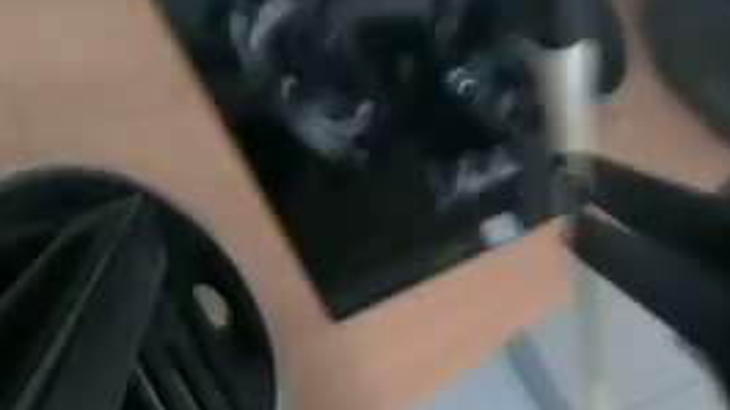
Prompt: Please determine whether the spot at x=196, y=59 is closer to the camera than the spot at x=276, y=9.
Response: yes

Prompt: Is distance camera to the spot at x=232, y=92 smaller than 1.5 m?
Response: yes

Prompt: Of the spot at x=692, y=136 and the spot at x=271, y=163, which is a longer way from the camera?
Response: spot at x=692, y=136

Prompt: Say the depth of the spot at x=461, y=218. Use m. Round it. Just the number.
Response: 0.95

